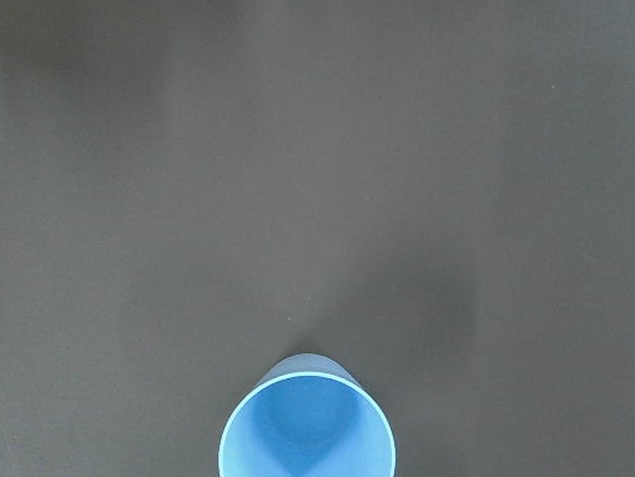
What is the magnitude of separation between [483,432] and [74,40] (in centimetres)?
32.5

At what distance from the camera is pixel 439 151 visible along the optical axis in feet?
1.096

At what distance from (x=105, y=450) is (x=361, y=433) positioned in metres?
0.148

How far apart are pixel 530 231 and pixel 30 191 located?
0.287 m

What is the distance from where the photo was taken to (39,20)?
32.6 cm

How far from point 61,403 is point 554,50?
34.8 cm

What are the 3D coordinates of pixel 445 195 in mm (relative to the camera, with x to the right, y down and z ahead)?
(74, -25, 335)

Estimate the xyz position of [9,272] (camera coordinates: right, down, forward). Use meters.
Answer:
(-0.174, 0.019, 0.330)

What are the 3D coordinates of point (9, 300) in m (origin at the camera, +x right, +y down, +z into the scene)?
(-0.174, 0.035, 0.330)

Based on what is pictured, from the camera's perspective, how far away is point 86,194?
33.0 cm

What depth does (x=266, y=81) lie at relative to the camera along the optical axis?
330mm

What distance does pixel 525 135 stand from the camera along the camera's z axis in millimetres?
335

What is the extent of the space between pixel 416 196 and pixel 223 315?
0.130 meters

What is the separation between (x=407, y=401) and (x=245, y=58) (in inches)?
8.60

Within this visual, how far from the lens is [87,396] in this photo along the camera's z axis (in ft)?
1.093

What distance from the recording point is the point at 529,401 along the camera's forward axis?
1.112 feet

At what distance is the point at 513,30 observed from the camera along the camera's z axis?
0.333 metres

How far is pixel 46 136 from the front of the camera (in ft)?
1.077
